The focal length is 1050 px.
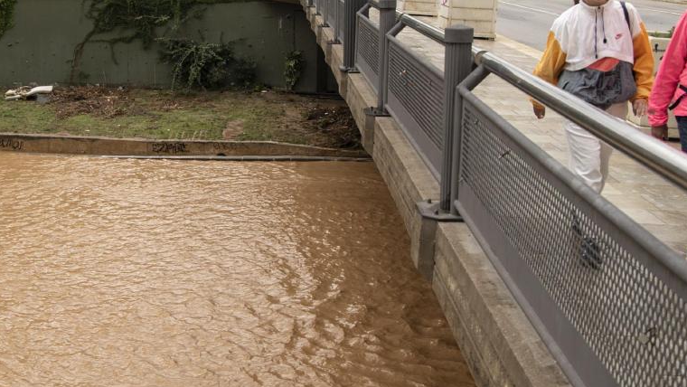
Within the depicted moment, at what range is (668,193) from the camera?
7.64 metres

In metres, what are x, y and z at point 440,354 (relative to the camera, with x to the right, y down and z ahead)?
(0.83, 1.41, 9.49)

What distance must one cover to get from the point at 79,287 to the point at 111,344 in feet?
6.26

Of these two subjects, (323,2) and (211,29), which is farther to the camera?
(211,29)

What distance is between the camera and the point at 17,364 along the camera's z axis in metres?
9.10

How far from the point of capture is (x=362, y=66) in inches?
489

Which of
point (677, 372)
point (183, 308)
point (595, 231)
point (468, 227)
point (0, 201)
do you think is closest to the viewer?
point (677, 372)

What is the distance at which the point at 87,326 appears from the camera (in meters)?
10.1

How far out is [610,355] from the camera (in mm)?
3550

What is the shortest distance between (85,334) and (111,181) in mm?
7725

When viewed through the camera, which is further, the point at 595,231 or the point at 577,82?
the point at 577,82

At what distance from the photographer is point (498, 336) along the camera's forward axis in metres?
4.63

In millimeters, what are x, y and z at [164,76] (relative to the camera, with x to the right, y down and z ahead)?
(-4484, -2948, 26078)

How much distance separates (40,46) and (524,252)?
23.4 m

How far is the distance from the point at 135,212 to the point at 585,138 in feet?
32.8

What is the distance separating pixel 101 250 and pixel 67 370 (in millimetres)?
4097

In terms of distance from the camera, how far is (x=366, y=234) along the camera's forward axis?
45.9 feet

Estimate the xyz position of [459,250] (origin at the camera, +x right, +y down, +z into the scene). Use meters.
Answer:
(0.60, 0.30, 5.67)

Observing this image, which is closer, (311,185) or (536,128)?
(536,128)

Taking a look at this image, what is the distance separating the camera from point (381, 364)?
921cm

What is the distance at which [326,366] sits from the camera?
9.16 m

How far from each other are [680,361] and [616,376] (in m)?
0.63

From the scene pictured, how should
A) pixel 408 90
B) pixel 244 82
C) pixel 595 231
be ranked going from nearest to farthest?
pixel 595 231, pixel 408 90, pixel 244 82
